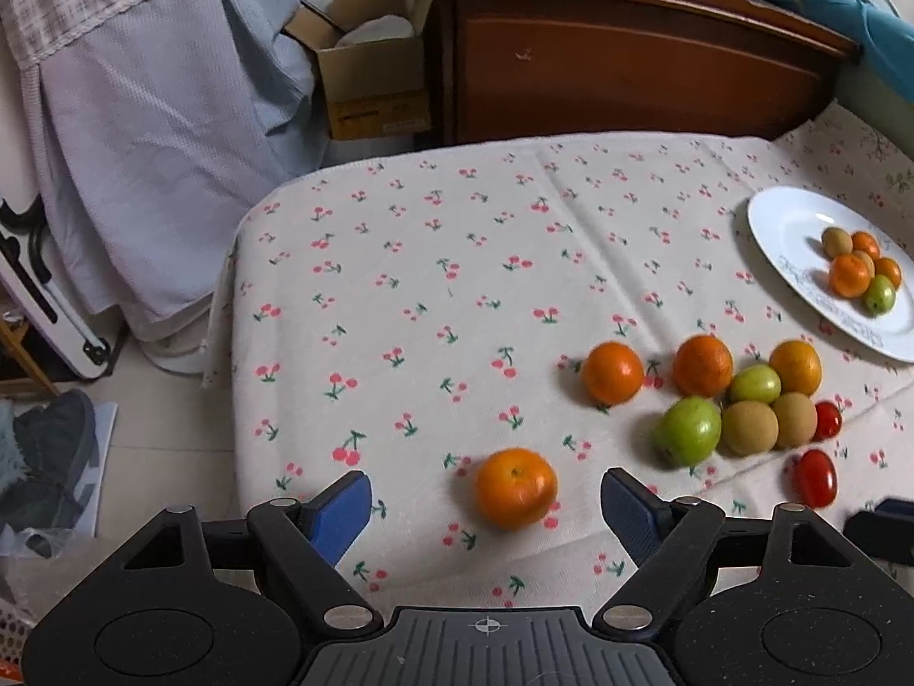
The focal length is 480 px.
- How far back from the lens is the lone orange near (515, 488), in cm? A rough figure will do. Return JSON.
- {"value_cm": 18}
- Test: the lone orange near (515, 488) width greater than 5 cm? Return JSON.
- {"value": false}
